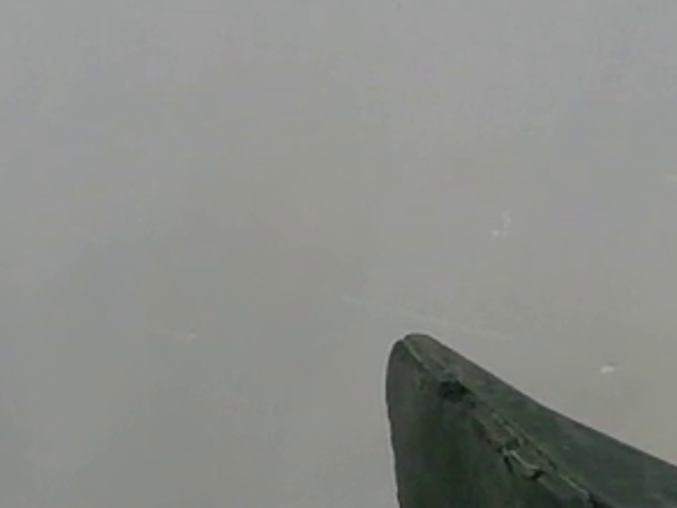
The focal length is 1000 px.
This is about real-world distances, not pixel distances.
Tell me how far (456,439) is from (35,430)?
0.470 meters

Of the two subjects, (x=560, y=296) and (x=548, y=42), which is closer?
(x=548, y=42)

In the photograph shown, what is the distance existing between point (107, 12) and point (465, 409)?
0.339m

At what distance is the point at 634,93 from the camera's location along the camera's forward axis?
41.3 cm

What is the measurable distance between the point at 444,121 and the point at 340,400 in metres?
0.160

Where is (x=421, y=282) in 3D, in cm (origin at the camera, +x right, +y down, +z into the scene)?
(3.6, 1.3, 46.8)

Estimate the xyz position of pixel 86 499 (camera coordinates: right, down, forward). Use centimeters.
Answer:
(-14.8, 14.4, 57.1)

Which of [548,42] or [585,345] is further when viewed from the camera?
[585,345]

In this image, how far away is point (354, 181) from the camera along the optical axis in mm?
445

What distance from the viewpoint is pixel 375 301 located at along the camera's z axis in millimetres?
477

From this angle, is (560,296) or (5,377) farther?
(5,377)

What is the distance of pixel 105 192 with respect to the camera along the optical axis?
460mm

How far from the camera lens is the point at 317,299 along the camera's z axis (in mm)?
479

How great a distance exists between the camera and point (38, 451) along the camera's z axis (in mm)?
554

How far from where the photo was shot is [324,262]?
46.7 centimetres

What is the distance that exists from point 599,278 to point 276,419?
17.4 centimetres

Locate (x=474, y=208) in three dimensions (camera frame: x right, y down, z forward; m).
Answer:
(0.056, -0.020, 0.446)

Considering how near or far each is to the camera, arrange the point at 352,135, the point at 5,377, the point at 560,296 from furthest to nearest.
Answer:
the point at 5,377 → the point at 560,296 → the point at 352,135

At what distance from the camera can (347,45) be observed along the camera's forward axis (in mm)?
412

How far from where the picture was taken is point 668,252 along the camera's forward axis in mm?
448

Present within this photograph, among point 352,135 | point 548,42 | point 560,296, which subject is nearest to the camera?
point 548,42

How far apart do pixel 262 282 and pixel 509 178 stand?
12.3 centimetres

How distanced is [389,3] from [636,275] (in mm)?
160
